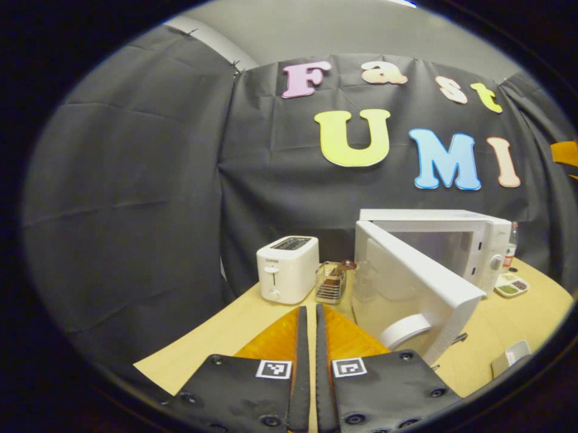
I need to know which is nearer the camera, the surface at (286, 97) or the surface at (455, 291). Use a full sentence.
From the camera's viewpoint, the closer of the surface at (286, 97) and the surface at (455, 291) is the surface at (455, 291).
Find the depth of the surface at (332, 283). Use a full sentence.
The surface at (332, 283) appears at a camera distance of 512 mm.
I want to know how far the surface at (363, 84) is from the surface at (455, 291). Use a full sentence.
Between the surface at (363, 84) and the surface at (455, 291), the distance is 1106 mm.
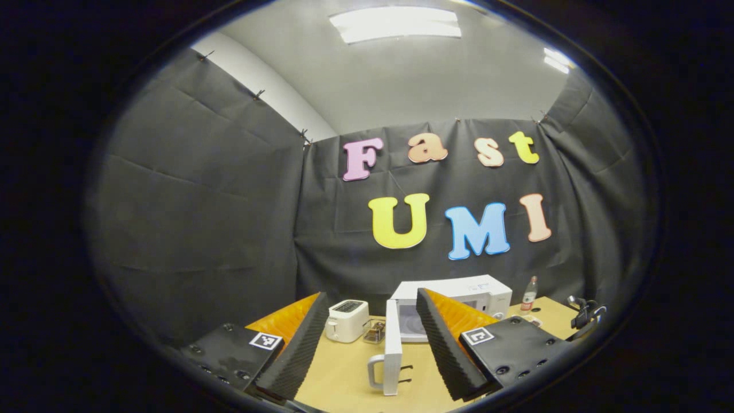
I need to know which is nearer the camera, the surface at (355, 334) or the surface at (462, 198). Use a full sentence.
From the camera's viewpoint, the closer of the surface at (355, 334) and the surface at (462, 198) is the surface at (355, 334).
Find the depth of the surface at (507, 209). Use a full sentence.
The surface at (507, 209) appears at a camera distance of 851 mm.
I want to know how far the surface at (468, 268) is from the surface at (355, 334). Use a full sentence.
Between the surface at (468, 268) and the surface at (355, 334), the distance is 681 mm.
